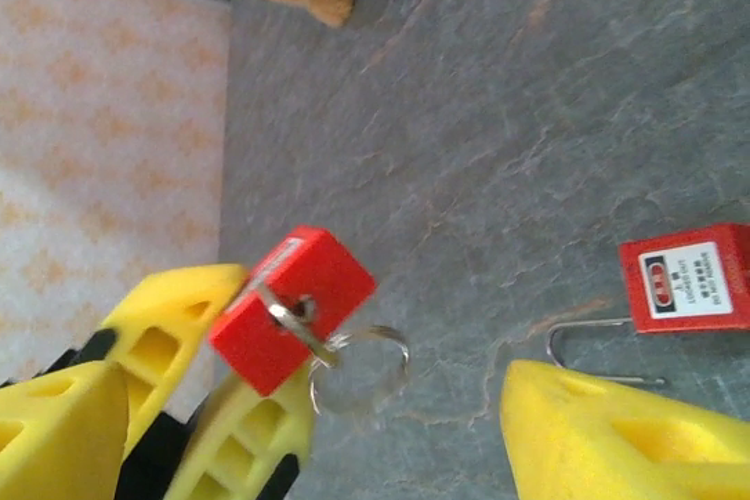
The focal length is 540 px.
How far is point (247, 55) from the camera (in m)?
0.738
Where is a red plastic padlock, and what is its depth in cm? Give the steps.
Pixel: (687, 278)
Opposite edges: (684, 232), (687, 330)
Size in the image = sqrt((687 - 684)^2 + (330 - 232)^2) = 98 px
True size: about 3.8 cm
Depth = focal length * true size / size in the image = 540 * 3.8 / 98 = 20.9 cm
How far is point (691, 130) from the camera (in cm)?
23.4
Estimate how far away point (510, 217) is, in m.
0.316
